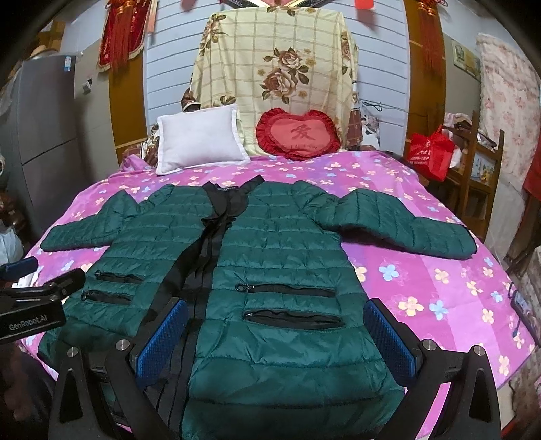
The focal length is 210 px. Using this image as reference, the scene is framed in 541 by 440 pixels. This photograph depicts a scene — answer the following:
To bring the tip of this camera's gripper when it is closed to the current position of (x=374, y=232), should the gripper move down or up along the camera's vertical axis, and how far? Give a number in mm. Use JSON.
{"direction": "up", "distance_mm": 51}

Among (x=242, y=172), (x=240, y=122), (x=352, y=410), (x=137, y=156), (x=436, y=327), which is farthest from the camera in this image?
(x=240, y=122)

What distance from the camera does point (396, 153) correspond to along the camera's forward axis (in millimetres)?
1181

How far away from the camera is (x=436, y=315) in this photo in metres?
0.229

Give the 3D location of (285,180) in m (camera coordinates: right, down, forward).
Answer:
(0.044, -0.192, 0.656)

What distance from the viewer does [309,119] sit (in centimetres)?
103.2

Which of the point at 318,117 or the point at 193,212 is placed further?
the point at 318,117

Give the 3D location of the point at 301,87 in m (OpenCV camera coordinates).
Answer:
(0.160, -0.849, 0.926)

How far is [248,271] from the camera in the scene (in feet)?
0.928

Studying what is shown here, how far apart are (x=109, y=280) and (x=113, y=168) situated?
1.579m

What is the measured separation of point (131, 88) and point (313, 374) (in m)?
1.709

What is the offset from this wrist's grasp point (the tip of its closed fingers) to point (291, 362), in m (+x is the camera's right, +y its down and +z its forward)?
(0.017, 0.080, 0.045)

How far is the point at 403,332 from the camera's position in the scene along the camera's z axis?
0.071 meters

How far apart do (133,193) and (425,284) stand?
0.880 m

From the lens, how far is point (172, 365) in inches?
6.35

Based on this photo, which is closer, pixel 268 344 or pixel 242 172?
pixel 268 344

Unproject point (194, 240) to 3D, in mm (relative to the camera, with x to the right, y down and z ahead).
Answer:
(-132, 1, 341)

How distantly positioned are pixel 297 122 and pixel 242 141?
0.327 meters

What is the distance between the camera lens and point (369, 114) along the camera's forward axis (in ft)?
3.429

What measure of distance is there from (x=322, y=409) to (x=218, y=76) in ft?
4.203

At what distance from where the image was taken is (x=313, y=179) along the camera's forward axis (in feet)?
2.197

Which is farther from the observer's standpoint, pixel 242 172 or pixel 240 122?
pixel 240 122

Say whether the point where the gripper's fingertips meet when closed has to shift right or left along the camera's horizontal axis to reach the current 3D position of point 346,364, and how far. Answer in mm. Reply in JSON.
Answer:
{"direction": "right", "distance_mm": 71}

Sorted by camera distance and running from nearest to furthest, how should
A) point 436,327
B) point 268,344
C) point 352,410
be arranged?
point 352,410, point 268,344, point 436,327

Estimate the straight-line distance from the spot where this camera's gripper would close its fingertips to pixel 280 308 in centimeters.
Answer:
11.4

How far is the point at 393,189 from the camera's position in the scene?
2.052 feet

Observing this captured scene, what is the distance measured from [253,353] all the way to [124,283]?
21.8cm
